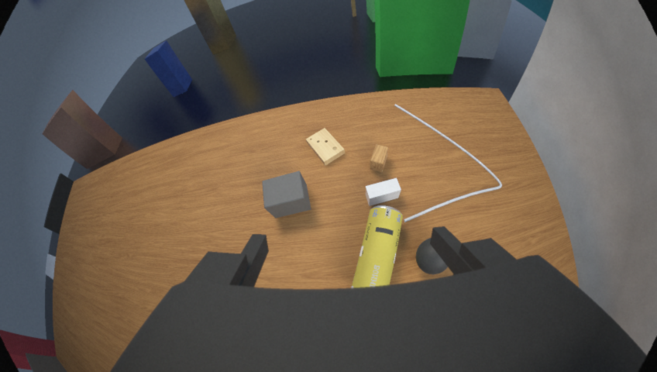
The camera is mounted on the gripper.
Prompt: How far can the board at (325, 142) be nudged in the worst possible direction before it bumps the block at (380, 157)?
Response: roughly 5.7 centimeters

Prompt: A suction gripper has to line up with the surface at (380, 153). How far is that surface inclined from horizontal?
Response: roughly 0 deg

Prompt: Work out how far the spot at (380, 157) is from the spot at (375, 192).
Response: roughly 6.9 centimeters

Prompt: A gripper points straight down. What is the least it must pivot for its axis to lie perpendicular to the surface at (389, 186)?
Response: roughly 0 deg

